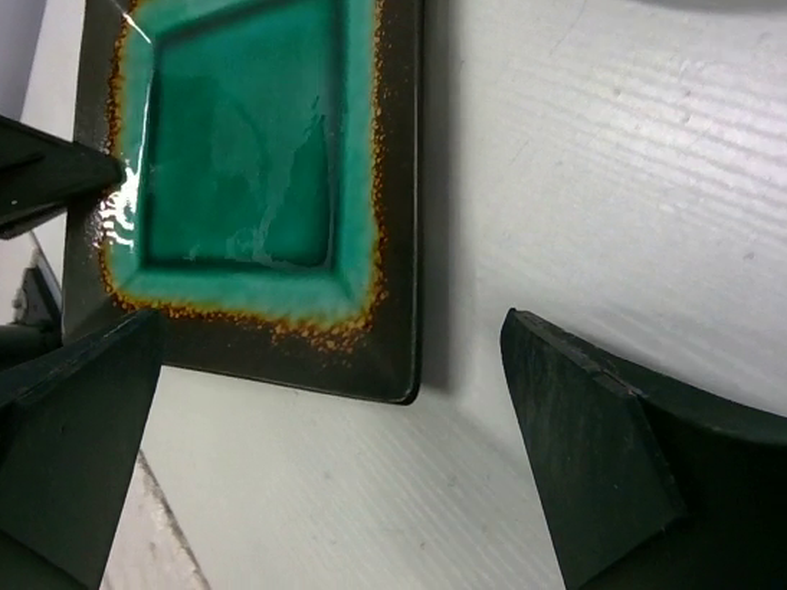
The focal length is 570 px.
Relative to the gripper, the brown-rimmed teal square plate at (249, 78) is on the left.
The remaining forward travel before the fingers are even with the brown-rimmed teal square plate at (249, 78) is 0.134 meters.
